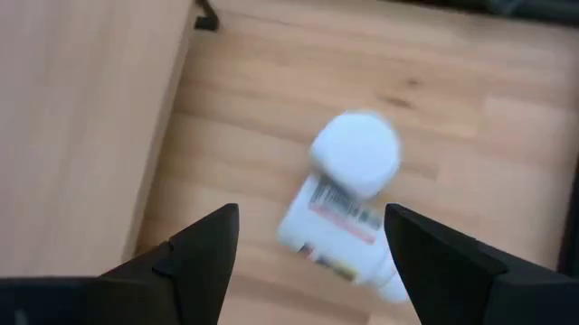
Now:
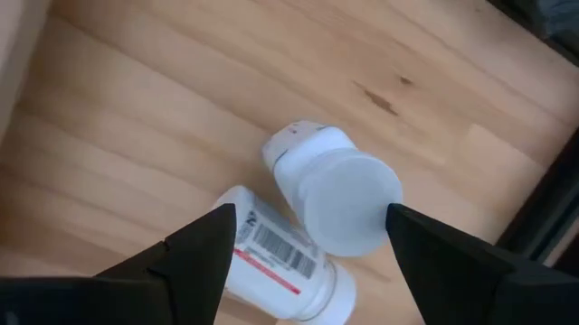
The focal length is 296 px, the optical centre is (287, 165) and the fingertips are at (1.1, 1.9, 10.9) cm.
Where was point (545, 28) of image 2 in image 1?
[503, 11]
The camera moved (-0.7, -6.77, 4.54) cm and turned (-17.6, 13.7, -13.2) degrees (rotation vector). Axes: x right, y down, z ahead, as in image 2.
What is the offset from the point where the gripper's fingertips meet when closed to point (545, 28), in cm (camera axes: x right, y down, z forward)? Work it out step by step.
In image 1: (503, 11)
Lens distortion: small
With the camera's turn undone = (503, 11) rotated by (17.6, -13.7, 13.2) degrees = (477, -38)
Parallax in x = 477 - 545 = -68 px
Pixels from centre = 477 - 287 = 190 px
Depth = (focal length * move right - pixels from centre * move ahead) / parallax = (296 * (-0.7) - 190 * 4.54) / (-68) = (-207.2 - 862.6) / (-68) = -1069.8 / (-68) = 15.7 cm
Right of the camera: about 13.9 cm
Down from the camera: about -7.4 cm
Offset = (right, down, depth) - fingertips = (13.9, -7.4, 15.7) - (1.1, 1.9, 10.9) = (12.8, -9.3, 4.8) cm
Would closing now pinch that exact spot? no
